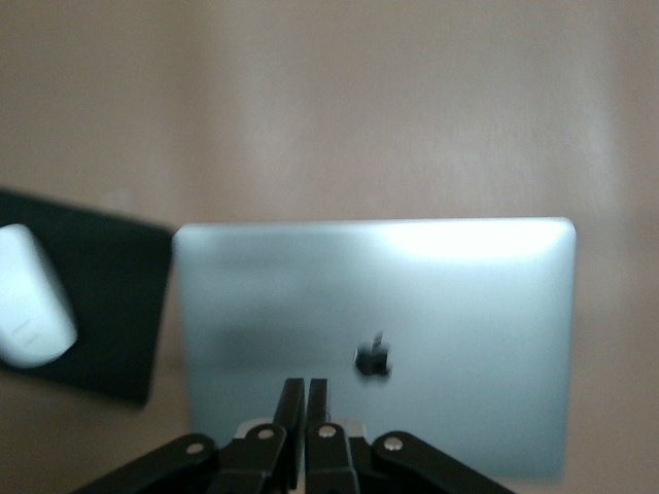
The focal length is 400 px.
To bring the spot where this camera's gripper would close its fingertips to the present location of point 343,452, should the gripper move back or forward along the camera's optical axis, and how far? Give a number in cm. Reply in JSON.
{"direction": "back", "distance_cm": 5.8}

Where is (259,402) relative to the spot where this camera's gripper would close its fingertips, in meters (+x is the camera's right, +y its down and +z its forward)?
(-0.049, 0.062, 0.162)

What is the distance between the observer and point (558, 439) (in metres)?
0.316

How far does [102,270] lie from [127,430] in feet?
0.466

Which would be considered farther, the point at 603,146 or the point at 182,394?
the point at 182,394

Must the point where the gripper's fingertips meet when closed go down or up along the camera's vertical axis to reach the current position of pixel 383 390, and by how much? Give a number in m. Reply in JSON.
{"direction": "down", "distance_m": 0.049}

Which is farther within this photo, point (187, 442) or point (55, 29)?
point (55, 29)

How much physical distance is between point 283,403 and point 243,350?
0.631 feet

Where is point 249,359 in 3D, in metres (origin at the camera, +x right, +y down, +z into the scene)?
(-0.067, 0.087, 0.322)

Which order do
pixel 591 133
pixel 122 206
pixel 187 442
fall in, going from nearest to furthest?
pixel 187 442 < pixel 591 133 < pixel 122 206

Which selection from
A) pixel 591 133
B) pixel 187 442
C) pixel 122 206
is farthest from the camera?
pixel 122 206

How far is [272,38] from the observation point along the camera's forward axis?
0.295 metres

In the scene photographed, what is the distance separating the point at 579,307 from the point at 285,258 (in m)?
0.229

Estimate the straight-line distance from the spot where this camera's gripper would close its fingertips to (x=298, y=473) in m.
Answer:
0.030

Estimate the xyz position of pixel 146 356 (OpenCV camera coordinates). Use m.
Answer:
(-0.156, 0.088, 0.333)

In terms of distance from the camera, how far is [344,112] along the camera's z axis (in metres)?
0.298

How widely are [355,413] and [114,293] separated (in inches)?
8.70

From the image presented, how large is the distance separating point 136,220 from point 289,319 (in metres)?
0.147

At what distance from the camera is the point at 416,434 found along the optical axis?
32.2 cm

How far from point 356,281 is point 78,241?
0.229m

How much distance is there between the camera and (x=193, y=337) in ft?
1.061

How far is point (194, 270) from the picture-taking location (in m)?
0.316

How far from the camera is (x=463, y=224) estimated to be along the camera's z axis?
29.9 cm

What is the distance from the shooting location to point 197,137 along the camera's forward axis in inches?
12.11

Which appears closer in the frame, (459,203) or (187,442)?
(187,442)

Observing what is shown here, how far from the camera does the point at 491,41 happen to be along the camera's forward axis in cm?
28.5

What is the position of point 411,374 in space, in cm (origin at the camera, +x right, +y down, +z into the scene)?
(6.2, 9.7, 31.5)
